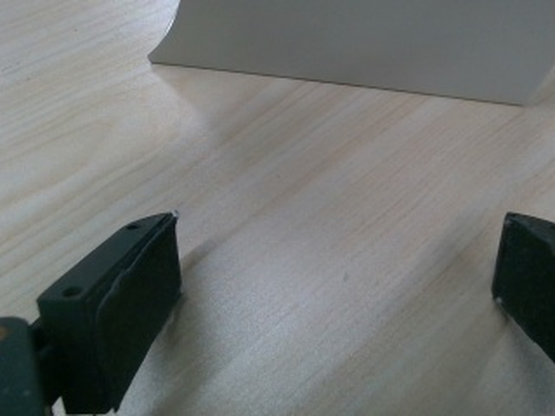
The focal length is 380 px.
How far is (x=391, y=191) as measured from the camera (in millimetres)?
117

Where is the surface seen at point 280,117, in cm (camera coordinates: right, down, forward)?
(0.1, -3.2, 13.3)

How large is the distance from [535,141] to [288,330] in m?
0.10

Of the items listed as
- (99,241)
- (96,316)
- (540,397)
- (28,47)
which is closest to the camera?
(96,316)

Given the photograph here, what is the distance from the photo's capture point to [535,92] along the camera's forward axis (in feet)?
0.44

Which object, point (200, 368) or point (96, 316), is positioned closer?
point (96, 316)

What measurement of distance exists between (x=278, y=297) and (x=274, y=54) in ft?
0.28

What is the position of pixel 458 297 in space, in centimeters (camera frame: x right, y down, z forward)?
(5.0, 2.4, 10.0)

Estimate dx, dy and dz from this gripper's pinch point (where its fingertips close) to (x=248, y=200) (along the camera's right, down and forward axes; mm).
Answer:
(-25, -10, 5)

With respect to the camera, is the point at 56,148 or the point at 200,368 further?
the point at 56,148

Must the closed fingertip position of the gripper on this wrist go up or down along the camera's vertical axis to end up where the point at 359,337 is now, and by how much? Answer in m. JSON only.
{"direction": "down", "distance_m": 0.026}

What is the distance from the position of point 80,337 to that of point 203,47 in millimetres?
110

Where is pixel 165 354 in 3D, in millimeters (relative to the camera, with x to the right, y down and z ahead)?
(-28, 37, 97)

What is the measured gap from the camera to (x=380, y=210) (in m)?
0.11

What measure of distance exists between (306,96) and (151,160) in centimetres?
5.9

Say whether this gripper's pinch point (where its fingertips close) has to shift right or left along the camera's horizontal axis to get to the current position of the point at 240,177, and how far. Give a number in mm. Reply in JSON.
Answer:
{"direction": "left", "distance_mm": 28}

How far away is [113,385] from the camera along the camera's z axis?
6.6 cm

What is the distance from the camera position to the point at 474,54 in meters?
0.12

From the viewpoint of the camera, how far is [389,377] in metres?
0.09

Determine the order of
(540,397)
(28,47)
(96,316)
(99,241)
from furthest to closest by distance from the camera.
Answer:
1. (28,47)
2. (99,241)
3. (540,397)
4. (96,316)

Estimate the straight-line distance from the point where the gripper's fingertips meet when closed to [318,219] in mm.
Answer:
6

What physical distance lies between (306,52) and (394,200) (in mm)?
60

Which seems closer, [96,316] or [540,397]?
[96,316]

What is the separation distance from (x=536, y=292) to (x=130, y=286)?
80mm

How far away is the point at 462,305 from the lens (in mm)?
99

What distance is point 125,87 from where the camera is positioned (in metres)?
0.14

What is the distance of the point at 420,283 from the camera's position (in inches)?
4.03
